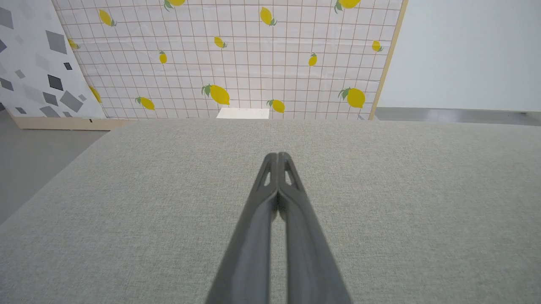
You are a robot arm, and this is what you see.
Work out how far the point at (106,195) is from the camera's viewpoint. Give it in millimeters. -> About 259mm
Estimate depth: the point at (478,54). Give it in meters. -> About 0.952m
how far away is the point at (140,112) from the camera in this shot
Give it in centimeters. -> About 98.8cm
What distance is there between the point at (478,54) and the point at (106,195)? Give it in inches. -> About 58.6in
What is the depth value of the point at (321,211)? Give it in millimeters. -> About 232mm
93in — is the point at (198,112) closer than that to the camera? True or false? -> True
